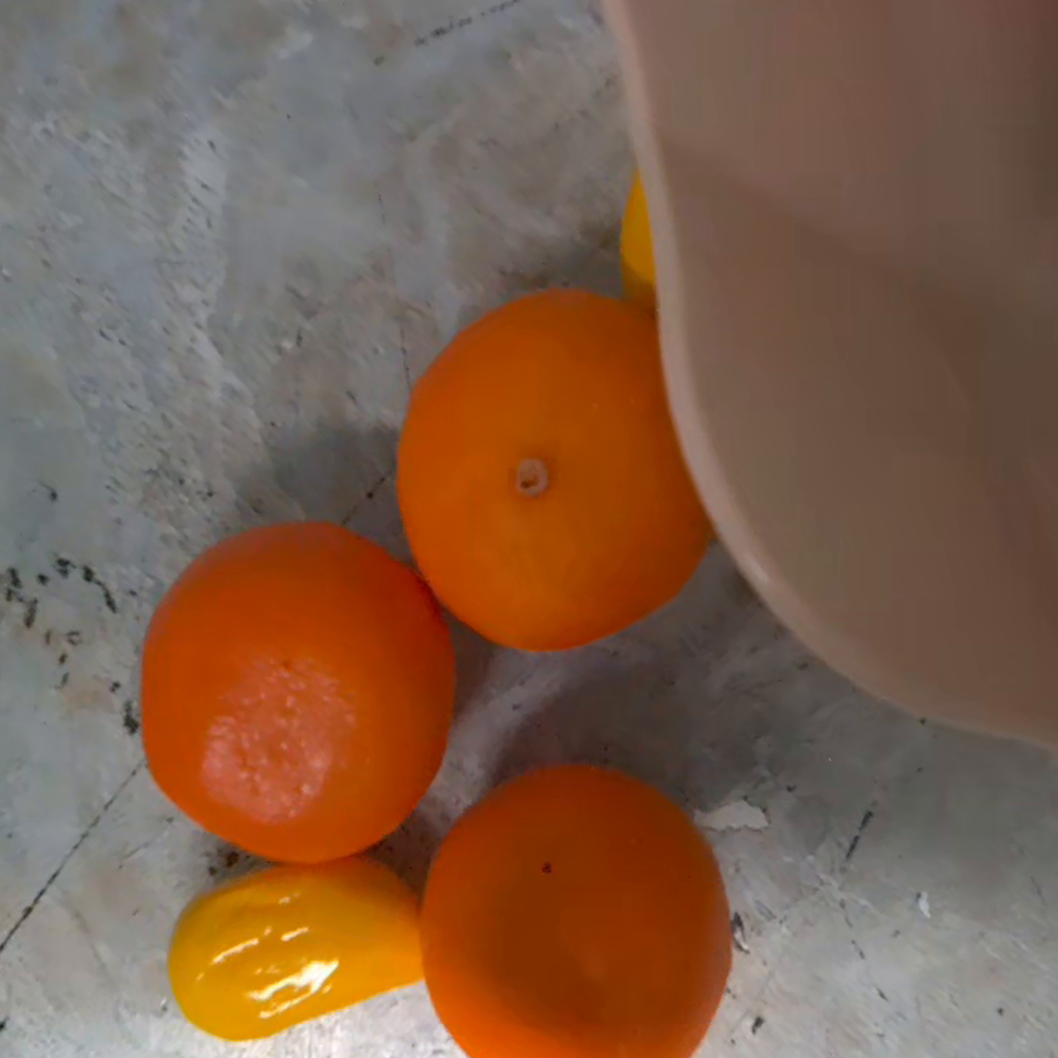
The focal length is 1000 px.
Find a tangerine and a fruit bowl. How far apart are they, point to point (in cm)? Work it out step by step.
Tangerine: at (300, 647), depth ~ 12.4 cm
Fruit bowl: at (942, 179), depth ~ 11.8 cm
Difference across the image ~ 9.3 cm
Depth difference = 12.4 - 11.8 = 0.6 cm
Total distance = sqrt(difference across the image**2 + depth difference**2) = sqrt(9.3**2 + 0.6**2) = 9.3 cm
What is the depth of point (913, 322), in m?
0.112
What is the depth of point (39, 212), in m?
0.151
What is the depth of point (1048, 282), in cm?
12.4
